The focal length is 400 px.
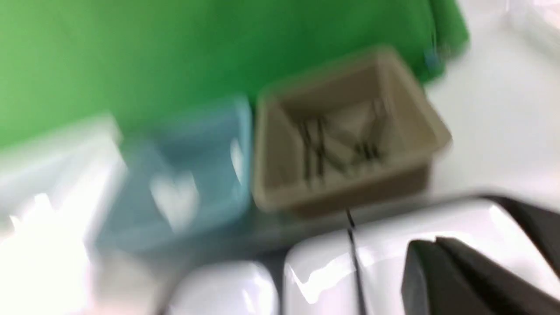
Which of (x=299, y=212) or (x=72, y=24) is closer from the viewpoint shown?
(x=299, y=212)

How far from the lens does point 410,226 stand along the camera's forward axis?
448 mm

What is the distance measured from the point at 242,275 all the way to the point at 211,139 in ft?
0.96

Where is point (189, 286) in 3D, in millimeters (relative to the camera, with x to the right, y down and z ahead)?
(-123, 153, 498)

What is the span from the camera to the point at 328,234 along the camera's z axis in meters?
0.48

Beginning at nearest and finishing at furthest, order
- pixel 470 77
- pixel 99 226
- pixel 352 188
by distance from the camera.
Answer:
pixel 352 188 → pixel 99 226 → pixel 470 77

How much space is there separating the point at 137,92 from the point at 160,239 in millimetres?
290

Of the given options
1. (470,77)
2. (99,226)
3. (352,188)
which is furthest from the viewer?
(470,77)

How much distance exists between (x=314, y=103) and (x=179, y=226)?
304 millimetres

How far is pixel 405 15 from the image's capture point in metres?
0.59

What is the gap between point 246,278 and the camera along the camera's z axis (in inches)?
18.62

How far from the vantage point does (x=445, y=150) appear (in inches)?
16.00

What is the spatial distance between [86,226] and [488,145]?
21.42 inches

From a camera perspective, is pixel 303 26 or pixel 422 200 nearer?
pixel 422 200

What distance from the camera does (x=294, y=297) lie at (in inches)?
16.95

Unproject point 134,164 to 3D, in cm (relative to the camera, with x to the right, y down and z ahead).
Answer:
(-24.8, -0.1, 64.3)

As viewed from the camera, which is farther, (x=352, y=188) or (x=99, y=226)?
(x=99, y=226)

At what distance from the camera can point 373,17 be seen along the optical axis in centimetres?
59.0

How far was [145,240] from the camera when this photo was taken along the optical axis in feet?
1.62

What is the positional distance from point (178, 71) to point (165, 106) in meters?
0.07

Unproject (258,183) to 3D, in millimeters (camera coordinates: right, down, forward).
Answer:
(-36, 22, 471)

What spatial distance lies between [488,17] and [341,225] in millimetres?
575

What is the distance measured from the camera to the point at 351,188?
42.6cm
